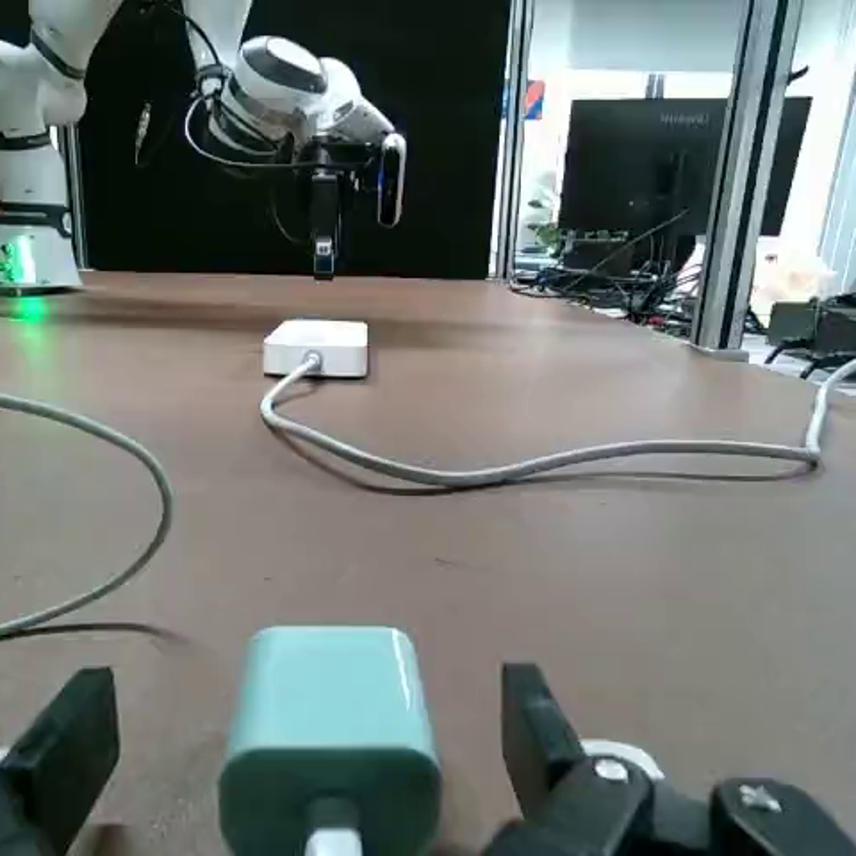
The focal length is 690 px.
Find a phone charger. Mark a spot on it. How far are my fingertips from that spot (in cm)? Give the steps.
Where the fingertips would meet: pixel (314, 672), depth ≈ 15.6 cm
Phone charger: pixel (320, 714), depth ≈ 13.8 cm
Ahead = object depth - fingertip depth = 13.8 - 15.6 = -1.8 cm
Right of the fingertips ≈ 0.2 cm
Down from the fingertips ≈ 0.2 cm
Total distance = sqrt(ahead^2 + right^2 + down^2) = sqrt((-1.8)^2 + 0.2^2 + 0.2^2) = 1.8 cm
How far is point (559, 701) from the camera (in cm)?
18.3
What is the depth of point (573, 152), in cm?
174.7
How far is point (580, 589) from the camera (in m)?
0.242
